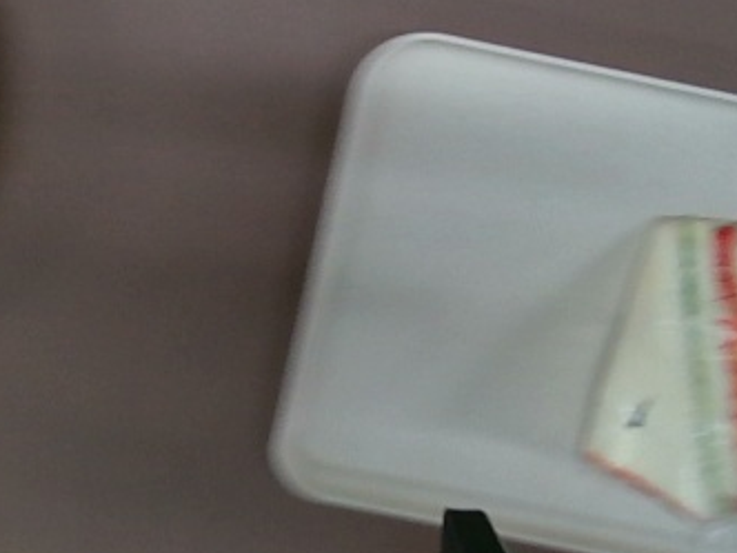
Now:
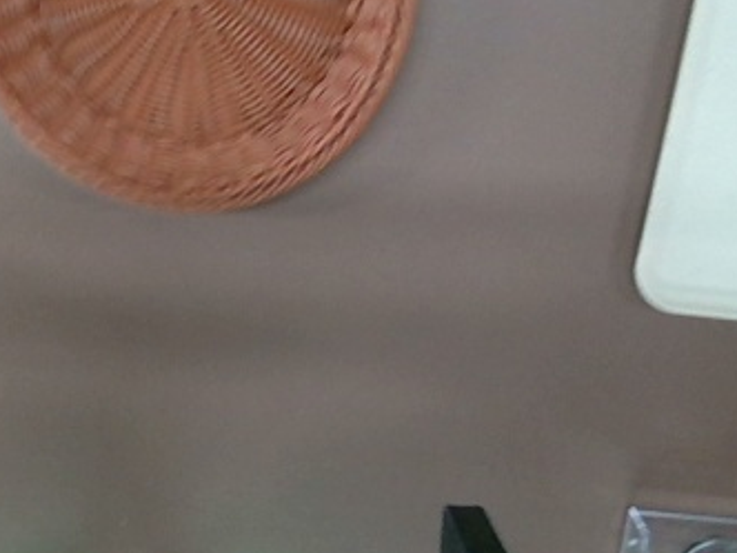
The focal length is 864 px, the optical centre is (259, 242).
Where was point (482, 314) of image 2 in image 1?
[99, 473]
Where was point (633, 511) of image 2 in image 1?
out of view
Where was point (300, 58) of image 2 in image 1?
out of view
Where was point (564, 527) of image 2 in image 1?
out of view
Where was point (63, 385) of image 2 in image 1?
out of view
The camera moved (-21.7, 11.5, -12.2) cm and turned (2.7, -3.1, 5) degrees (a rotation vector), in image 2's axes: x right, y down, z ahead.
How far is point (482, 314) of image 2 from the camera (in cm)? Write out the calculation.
Same point in image 1: (99, 473)
Lens distortion: small
With the camera's turn undone = (99, 473) rotated by (-2.7, 3.1, -5) degrees = (168, 526)
Shift in x = 168 - 482 = -314 px
Pixels from centre = 168 - 259 = -91 px
Depth = (focal length · move right - pixels from centre · move ahead) / shift = (864 · (-21.7) - (-91) · (-12.2)) / (-314) = (-18748.8 - 1110.2) / (-314) = -19859 / (-314) = 63.2 cm
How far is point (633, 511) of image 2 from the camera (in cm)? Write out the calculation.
Same point in image 1: out of view, so can't triangulate
Estimated depth ≈ 66.3 cm
